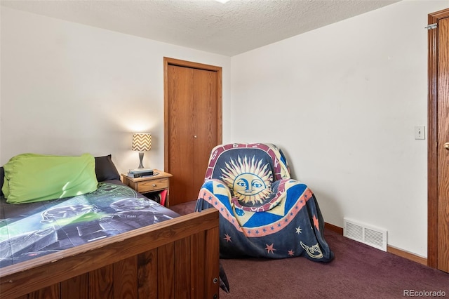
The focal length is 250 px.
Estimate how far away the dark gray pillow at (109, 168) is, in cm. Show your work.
Edges: (108, 155), (108, 180)
Actual span ≈ 27.0 cm
Span in the image = 180 - 155 = 25 px
Distance from the camera = focal length * actual span / span in the image = 250 * 27.0 / 25 = 270.0 cm
